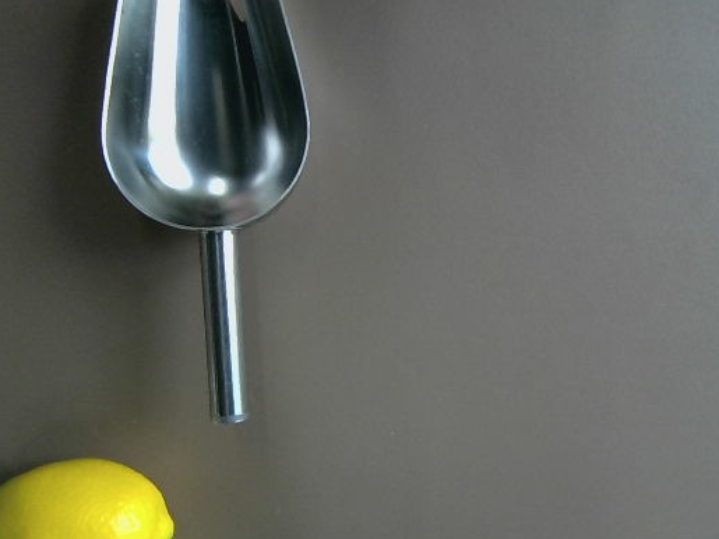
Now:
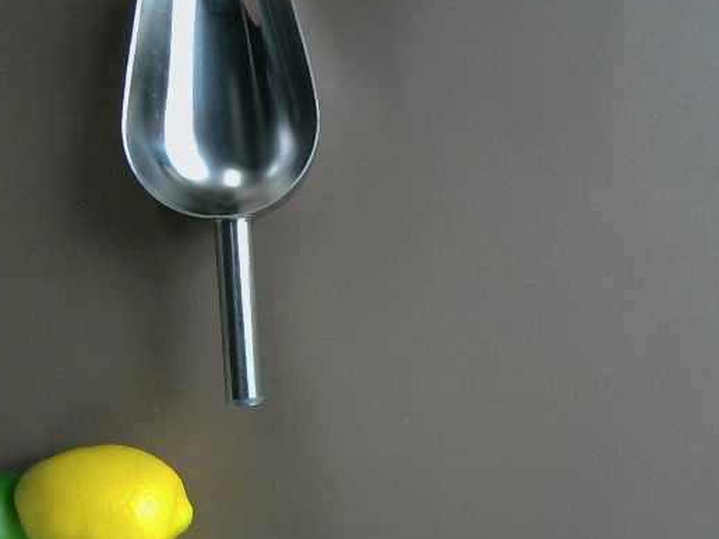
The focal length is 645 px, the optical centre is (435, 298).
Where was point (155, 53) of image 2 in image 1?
[137, 56]
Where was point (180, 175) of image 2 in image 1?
[163, 183]
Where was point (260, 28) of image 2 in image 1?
[247, 28]
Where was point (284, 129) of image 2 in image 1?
[271, 135]
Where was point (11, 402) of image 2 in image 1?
out of view
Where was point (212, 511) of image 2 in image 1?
[193, 522]
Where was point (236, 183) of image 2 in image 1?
[221, 192]
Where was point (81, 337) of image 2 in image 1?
[57, 347]
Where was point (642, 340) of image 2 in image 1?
[629, 352]
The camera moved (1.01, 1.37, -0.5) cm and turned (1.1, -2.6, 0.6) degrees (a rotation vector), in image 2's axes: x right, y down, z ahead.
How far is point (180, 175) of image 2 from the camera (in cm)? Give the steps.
Same point in image 1: (163, 183)
Lens distortion: small
With the camera's turn undone = (163, 183) rotated by (-1.1, 2.6, -0.6) degrees = (197, 200)
Shift in y = 200 - 175 = 25 px
Pixels from centre = 200 - 298 = -98 px
Depth = (focal length * move down - pixels from centre * move ahead) / shift = (645 * 1.37 - (-98) * (-0.5)) / 25 = (883.65 - 49) / 25 = 834.65 / 25 = 33.4 cm
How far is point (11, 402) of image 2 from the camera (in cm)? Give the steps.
Same point in image 1: out of view, so can't triangulate
Depth by eye ~ 37.7 cm
